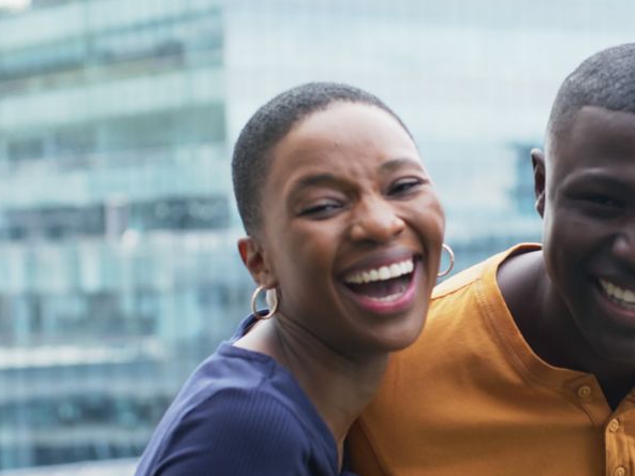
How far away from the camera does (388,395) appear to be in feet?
4.57

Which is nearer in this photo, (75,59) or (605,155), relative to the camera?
(605,155)

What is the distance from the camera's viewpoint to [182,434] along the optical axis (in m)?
1.18

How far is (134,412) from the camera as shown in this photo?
25.0 meters

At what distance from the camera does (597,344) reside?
125cm

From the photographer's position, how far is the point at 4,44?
2727 centimetres

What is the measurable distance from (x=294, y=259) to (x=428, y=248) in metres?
0.15

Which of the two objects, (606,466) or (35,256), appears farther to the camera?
(35,256)

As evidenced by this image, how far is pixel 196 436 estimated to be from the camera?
1.17 metres

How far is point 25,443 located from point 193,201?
6379 mm

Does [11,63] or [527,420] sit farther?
[11,63]

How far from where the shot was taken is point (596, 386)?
52.0 inches

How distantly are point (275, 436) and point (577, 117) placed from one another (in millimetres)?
460

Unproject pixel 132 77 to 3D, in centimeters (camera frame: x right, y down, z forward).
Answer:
(-411, -357, 2639)

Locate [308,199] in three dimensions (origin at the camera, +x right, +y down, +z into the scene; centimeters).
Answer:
(-1, -4, 123)

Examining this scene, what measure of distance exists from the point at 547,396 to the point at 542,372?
0.03 m

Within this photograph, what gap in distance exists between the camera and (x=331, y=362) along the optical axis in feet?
4.26

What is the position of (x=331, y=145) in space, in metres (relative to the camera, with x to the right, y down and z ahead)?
(0.02, -0.10, 1.24)

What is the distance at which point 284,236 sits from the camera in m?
1.25

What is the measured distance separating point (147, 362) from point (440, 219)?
79.4ft

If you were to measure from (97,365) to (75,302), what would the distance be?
140 centimetres
